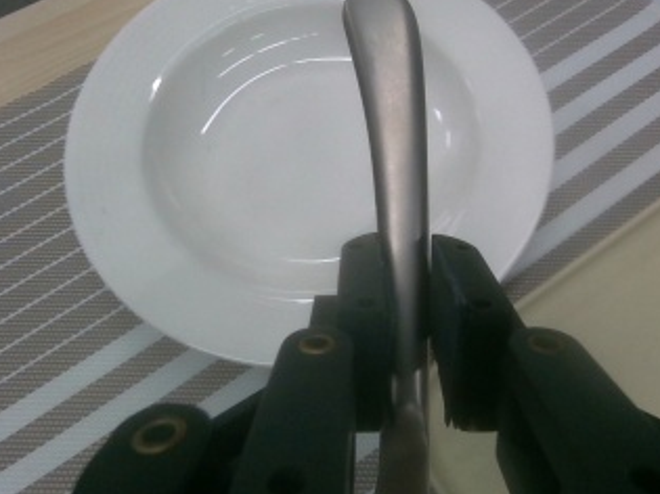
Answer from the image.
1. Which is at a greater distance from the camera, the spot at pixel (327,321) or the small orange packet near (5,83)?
I don't see any small orange packet in this image.
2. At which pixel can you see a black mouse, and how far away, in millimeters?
The camera can't see the black mouse from here.
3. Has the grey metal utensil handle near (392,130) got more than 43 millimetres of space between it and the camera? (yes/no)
Yes
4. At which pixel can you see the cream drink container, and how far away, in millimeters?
There isn't a cream drink container in this view.
